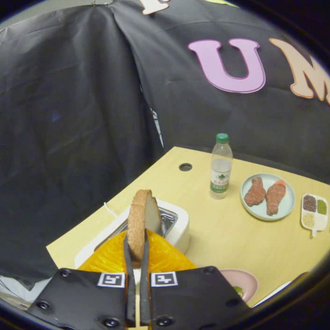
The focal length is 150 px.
<question>Please tell me the depth of the white toaster at <177, 225> as seen from the camera. [mm] Roughly is fine.</question>
<answer>Approximately 230 millimeters.</answer>
<question>Under 700 millimeters from the camera, the spot at <63, 242>? Return a boolean.</question>
<answer>True</answer>
<question>Along the viewing direction, how far away is the spot at <162, 102> in mm? Roughly is fine.</question>
<answer>Approximately 758 millimeters.</answer>
<question>distance camera the spot at <23, 156>
[mm] Roughly is fine.</question>
<answer>Approximately 432 millimeters.</answer>
<question>Give me the range from the camera to the spot at <200, 189>. [mm] Roughly is fine.</question>
<answer>Approximately 526 millimeters.</answer>
<question>distance from camera to the spot at <228, 79> in mm? Roughly is fine.</question>
<answer>Approximately 503 millimeters.</answer>
